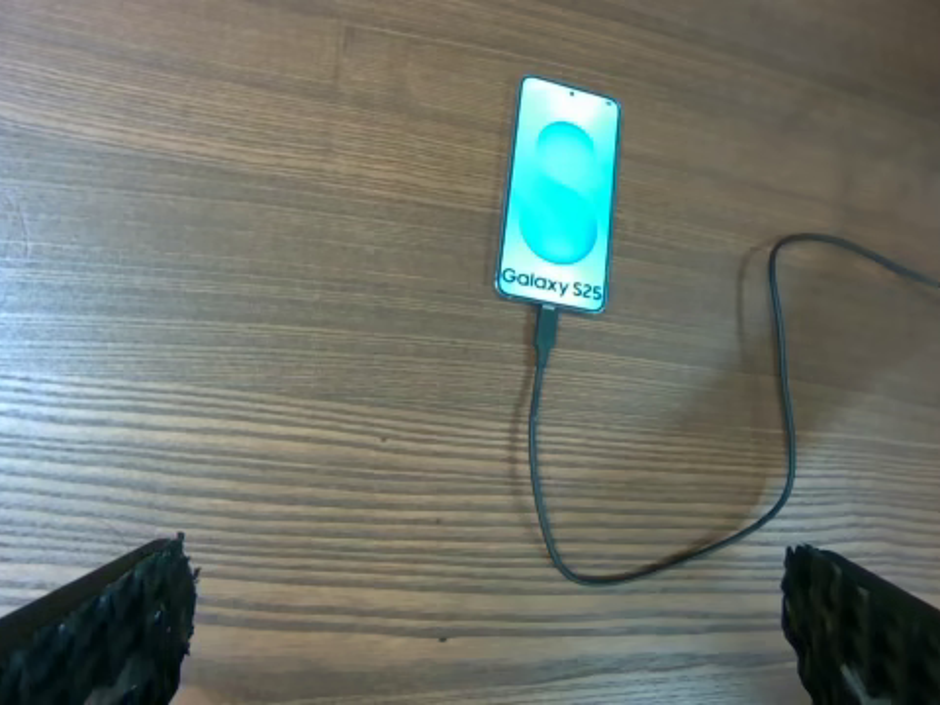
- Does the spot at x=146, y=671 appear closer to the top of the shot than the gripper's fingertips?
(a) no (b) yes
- a
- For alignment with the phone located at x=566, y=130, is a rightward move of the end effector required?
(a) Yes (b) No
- a
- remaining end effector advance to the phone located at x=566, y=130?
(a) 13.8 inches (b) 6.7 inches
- a
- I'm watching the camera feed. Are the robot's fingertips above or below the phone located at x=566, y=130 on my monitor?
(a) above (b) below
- b
